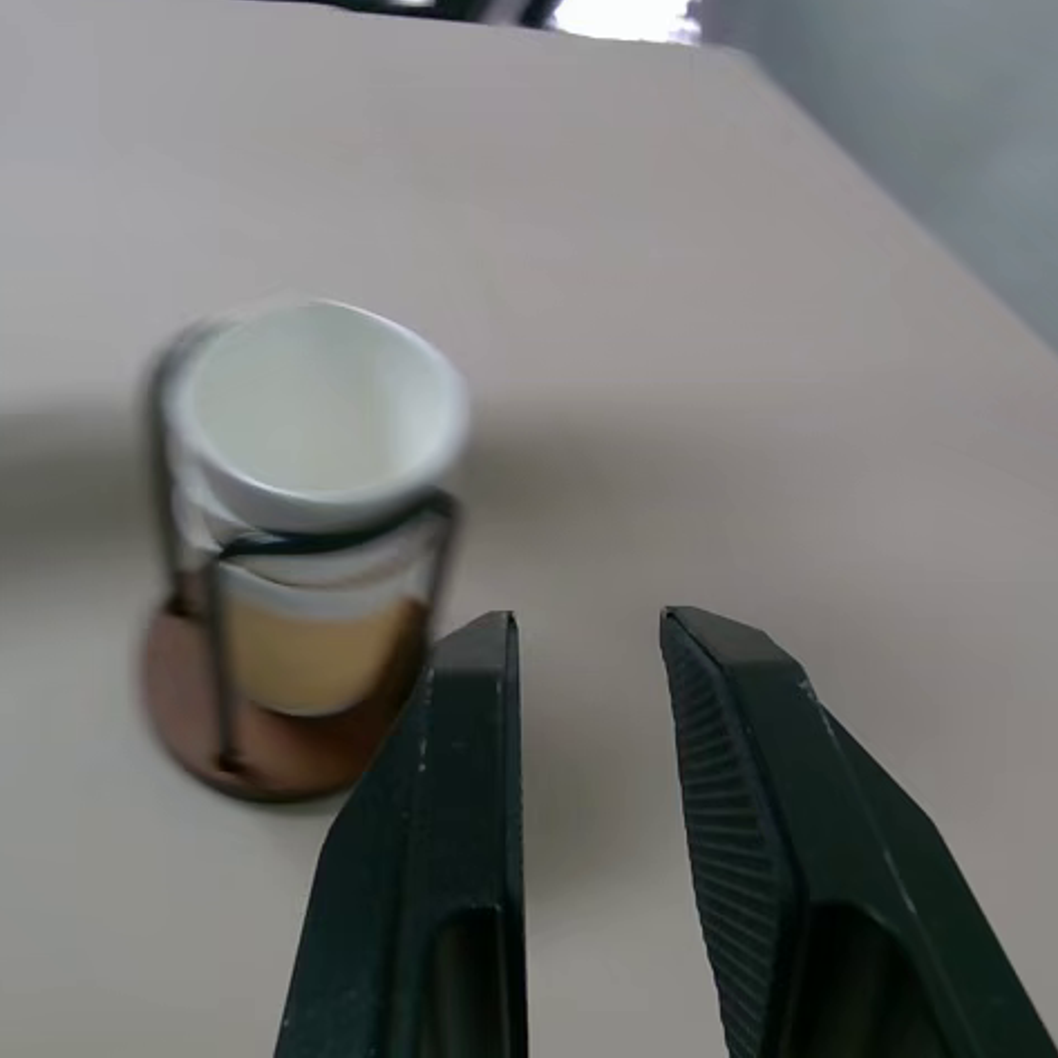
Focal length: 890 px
the top cup breadth (centimetres): 7.0
